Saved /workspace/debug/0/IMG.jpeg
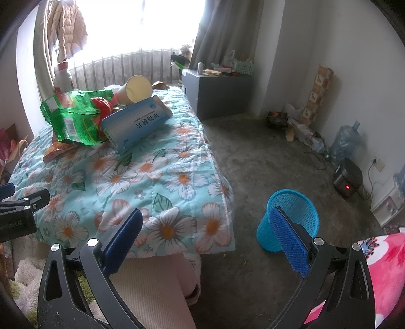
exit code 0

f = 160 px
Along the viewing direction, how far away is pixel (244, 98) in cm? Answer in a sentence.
Pixel (244, 98) lies at roughly 144.5 centimetres from the camera.
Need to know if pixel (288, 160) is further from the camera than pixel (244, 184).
yes
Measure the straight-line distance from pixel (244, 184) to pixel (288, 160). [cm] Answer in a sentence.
Pixel (244, 184) and pixel (288, 160) are 49.6 centimetres apart.
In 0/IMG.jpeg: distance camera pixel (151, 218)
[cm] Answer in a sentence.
Pixel (151, 218) sits 18.2 centimetres from the camera.
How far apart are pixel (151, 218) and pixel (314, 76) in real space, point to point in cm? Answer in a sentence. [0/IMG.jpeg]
The distance from pixel (151, 218) to pixel (314, 76) is 196.3 centimetres.
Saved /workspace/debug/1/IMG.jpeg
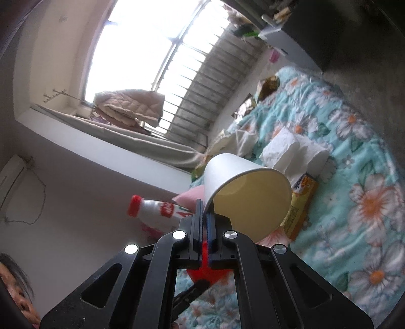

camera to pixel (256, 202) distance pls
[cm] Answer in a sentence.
Relative to the camera, pixel (256, 202) sits at a depth of 15.8 centimetres.
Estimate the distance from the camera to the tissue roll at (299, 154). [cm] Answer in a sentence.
The camera sees the tissue roll at (299, 154) at a depth of 17.4 centimetres.
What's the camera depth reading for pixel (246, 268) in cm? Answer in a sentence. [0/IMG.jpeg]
Measured from the camera, pixel (246, 268) is 55.6 centimetres away.
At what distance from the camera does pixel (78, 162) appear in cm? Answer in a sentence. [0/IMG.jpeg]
As far as I can tell, pixel (78, 162) is 22.3 centimetres from the camera.
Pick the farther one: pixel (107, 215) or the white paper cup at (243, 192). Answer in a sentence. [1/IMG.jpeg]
Seen from the camera, of pixel (107, 215) and the white paper cup at (243, 192) the further one is pixel (107, 215).
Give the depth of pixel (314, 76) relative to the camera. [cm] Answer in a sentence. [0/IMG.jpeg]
The estimated depth of pixel (314, 76) from the camera is 121.5 centimetres.
